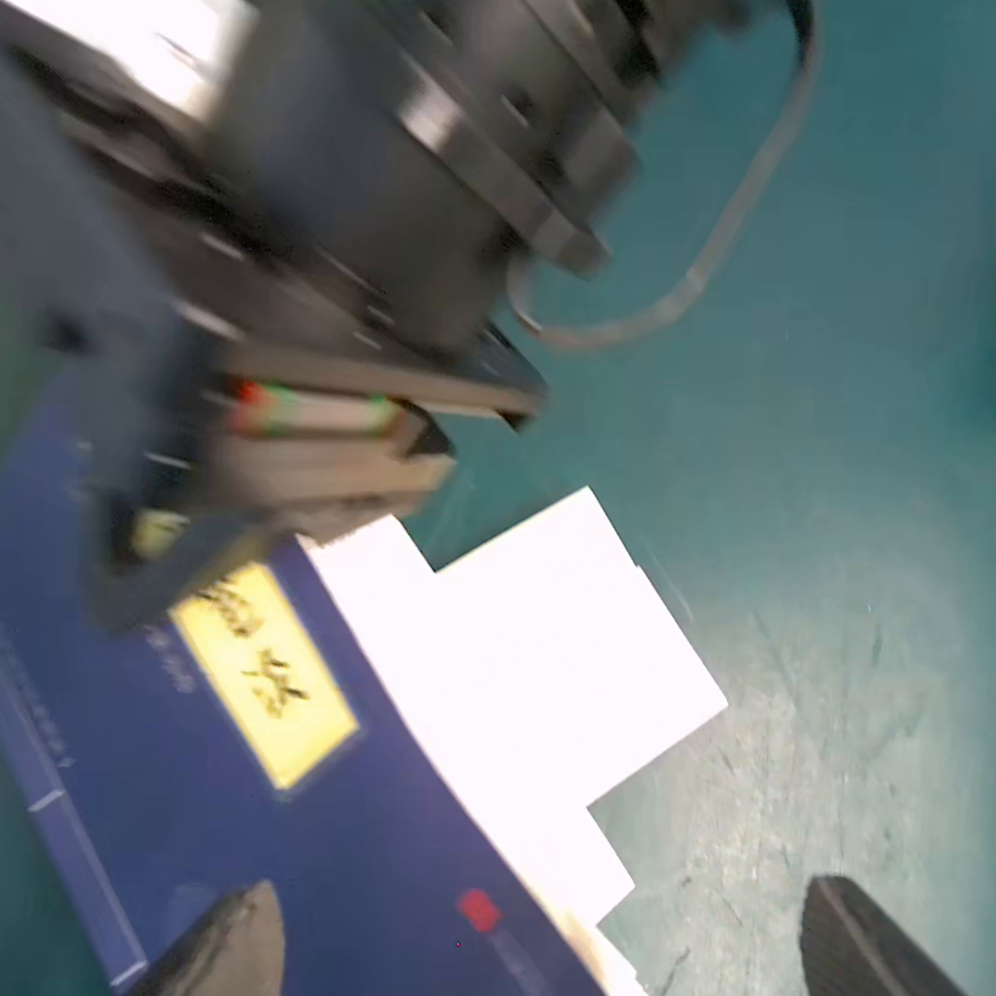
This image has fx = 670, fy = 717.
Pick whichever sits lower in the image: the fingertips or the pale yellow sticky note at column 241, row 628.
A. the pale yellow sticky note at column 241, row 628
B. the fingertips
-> B. the fingertips
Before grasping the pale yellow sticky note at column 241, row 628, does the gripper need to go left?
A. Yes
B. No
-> A. Yes
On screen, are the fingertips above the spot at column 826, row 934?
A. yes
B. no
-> A. yes
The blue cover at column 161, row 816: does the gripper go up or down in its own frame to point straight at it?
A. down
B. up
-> A. down
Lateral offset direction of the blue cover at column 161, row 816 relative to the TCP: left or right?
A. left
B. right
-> A. left
